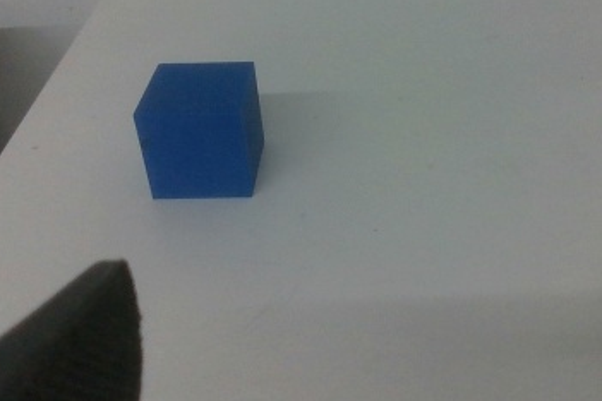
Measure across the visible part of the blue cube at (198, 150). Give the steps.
True size ≈ 6.8 cm
Edges: (197, 65), (200, 198)
Size in the image = sqrt((200 - 197)^2 + (198 - 65)^2) = 133 px
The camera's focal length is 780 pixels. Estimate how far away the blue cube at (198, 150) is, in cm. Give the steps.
Depth = focal length * true size / size in the image = 780 * 6.8 / 133 = 39.9 cm
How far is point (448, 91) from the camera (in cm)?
47.3
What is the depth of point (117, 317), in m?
0.109
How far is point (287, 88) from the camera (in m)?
0.487
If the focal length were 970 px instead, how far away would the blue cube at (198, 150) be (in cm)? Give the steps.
Depth = focal length * true size / size in the image = 970 * 6.8 / 133 = 49.6 cm
